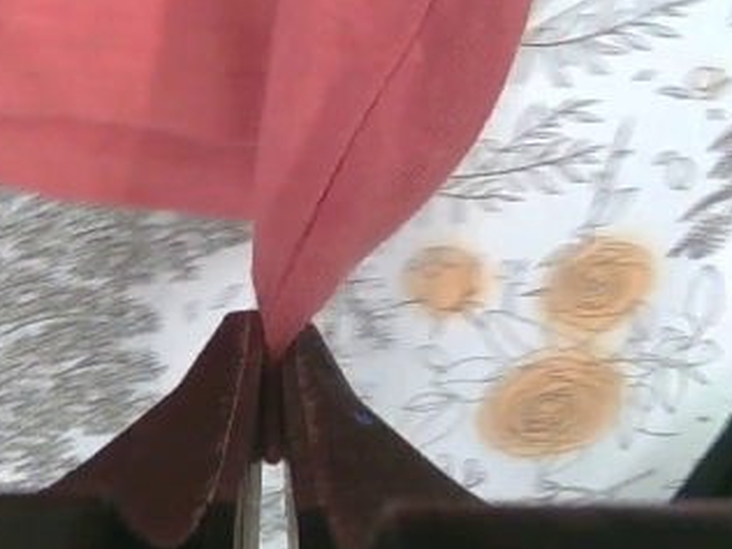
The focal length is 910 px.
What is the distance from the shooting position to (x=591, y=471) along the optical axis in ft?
0.896

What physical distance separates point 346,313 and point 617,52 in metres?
0.086

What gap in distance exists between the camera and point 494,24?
16.5 cm

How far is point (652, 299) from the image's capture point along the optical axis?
0.238 metres

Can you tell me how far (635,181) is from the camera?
0.705ft

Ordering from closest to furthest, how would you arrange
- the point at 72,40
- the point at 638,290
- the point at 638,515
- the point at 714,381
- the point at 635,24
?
the point at 638,515
the point at 72,40
the point at 635,24
the point at 638,290
the point at 714,381

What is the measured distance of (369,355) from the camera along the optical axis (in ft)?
0.768

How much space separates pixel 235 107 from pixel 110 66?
0.086 feet

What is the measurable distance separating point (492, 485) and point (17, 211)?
0.156 m

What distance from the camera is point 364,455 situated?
0.090m

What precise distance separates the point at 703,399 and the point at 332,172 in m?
0.156

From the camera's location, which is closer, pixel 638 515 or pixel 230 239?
pixel 638 515

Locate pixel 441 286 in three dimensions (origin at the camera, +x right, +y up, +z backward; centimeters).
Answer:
(1.8, -0.3, -22.4)

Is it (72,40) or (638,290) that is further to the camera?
(638,290)

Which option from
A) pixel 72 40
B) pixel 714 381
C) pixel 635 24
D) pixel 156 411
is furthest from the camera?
pixel 714 381

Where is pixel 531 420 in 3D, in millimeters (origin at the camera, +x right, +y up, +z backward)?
(45, -40, -257)

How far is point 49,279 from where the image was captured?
205 millimetres

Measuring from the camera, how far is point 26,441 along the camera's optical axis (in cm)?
23.3

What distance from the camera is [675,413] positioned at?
0.264 m

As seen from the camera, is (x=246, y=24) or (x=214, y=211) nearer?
(x=246, y=24)

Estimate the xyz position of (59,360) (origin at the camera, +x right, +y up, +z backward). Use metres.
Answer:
(-0.076, -0.021, -0.219)

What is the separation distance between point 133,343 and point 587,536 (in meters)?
0.197

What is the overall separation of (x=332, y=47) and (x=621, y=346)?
13.1 centimetres
